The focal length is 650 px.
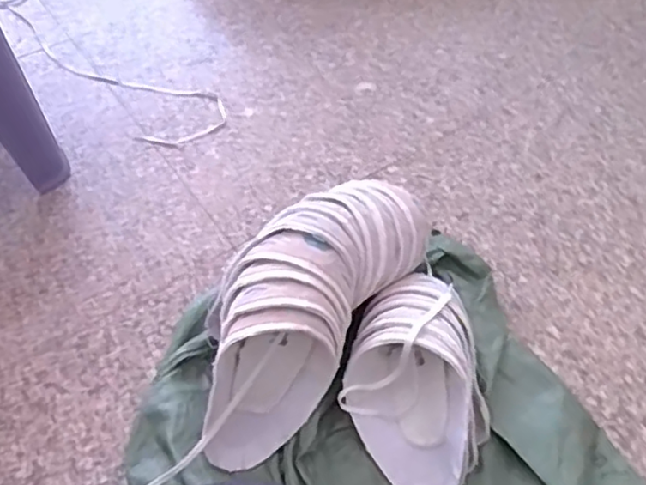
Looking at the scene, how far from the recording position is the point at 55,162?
1.017 m

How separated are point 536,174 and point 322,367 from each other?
1.899 ft

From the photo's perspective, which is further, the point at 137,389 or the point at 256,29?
the point at 256,29

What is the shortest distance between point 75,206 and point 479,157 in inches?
27.07

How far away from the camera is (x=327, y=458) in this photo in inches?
33.04

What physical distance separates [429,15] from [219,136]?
566mm

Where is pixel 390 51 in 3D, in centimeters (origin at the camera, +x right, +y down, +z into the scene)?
(13.6, -38.4, 131.6)

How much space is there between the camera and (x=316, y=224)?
0.804 meters

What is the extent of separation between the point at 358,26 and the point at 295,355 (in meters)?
0.795

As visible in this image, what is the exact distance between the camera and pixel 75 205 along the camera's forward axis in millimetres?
1004

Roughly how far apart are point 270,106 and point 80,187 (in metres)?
0.376

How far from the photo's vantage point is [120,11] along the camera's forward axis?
4.195ft

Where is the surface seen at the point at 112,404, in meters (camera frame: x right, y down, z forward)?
(-0.274, 0.211, 0.845)

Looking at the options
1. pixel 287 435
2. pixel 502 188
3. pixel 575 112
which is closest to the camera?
pixel 287 435

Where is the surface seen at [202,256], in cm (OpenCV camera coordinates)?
(-18.4, 2.1, 99.1)

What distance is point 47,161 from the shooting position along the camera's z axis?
1.012 meters

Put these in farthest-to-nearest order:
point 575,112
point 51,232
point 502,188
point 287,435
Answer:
point 575,112 → point 502,188 → point 51,232 → point 287,435

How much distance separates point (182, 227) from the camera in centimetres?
102.0

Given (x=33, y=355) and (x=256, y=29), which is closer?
(x=33, y=355)

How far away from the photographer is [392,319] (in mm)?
807

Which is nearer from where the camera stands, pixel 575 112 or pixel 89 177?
pixel 89 177

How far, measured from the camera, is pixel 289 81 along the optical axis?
1.244 metres

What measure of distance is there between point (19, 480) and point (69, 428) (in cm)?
7.9
